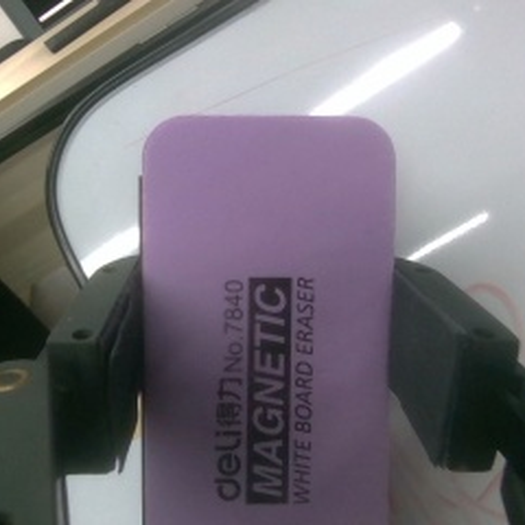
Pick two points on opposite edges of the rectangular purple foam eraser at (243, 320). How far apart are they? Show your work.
True size ~ 4.5 cm
Opposite edges: (145, 320), (388, 320)
Size in the image = 388 - 145 = 243 px
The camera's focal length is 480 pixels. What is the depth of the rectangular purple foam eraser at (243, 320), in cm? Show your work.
Depth = focal length * true size / size in the image = 480 * 4.5 / 243 = 8.9 cm
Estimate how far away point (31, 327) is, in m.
1.226
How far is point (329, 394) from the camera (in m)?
0.089
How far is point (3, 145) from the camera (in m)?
0.918
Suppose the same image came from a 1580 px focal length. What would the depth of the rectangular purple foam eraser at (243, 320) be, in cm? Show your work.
Depth = focal length * true size / size in the image = 1580 * 4.5 / 243 = 29.3 cm
